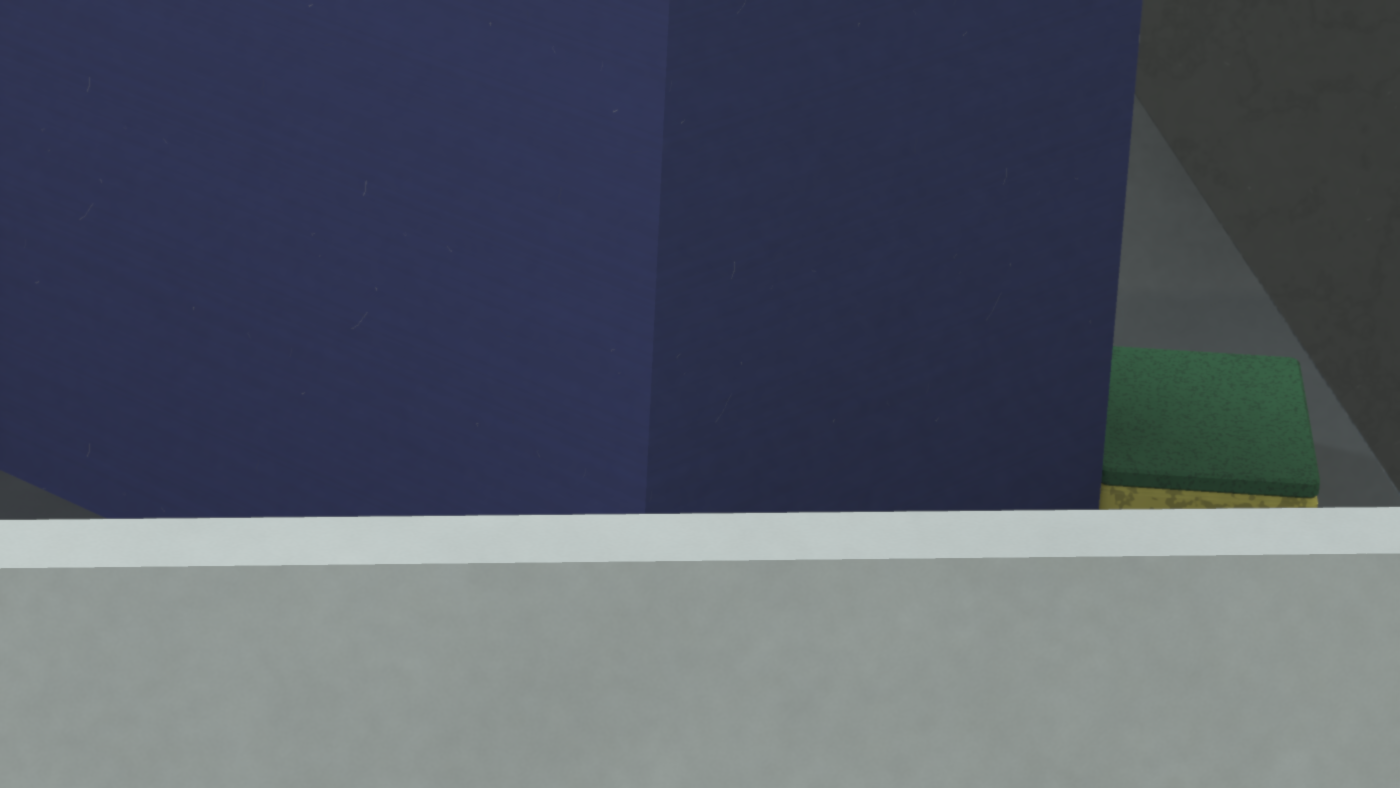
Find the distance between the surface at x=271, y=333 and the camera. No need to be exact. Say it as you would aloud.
one hundred thirty-six centimetres

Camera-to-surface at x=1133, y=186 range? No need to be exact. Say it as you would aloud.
one hundred seventy-four centimetres

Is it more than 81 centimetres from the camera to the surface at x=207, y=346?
yes

